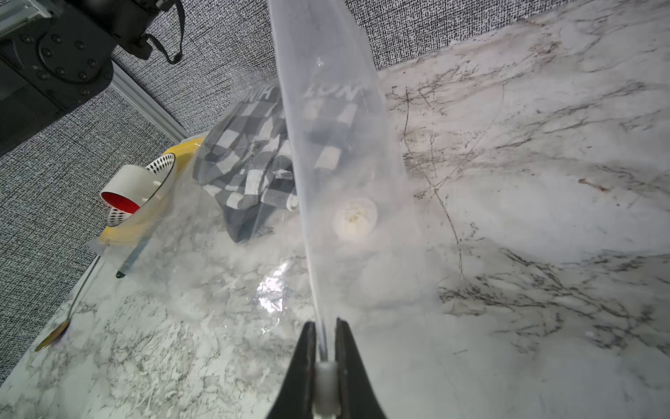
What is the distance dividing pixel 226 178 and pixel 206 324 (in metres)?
0.195

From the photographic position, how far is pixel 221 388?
0.243 meters

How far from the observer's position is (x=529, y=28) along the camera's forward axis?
1.029 ft

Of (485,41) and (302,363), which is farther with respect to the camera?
(485,41)

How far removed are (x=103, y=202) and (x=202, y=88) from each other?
15.68 inches

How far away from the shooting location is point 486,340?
0.169m

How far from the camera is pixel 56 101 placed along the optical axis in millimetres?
205

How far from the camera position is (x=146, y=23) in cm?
22.9

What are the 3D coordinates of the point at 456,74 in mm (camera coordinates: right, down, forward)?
(185, -171, 333)

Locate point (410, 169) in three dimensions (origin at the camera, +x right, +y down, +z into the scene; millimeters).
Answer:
(101, -38, 281)

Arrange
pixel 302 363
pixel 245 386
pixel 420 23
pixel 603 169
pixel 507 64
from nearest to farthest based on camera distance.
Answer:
1. pixel 302 363
2. pixel 603 169
3. pixel 245 386
4. pixel 507 64
5. pixel 420 23

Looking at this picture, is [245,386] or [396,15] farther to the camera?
[396,15]

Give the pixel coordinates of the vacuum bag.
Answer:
(326, 127)

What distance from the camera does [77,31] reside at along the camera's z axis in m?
0.199

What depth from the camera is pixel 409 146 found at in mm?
300

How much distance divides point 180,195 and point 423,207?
52.2cm

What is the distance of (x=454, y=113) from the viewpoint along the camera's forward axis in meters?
0.296

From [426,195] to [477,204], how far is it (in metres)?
0.047
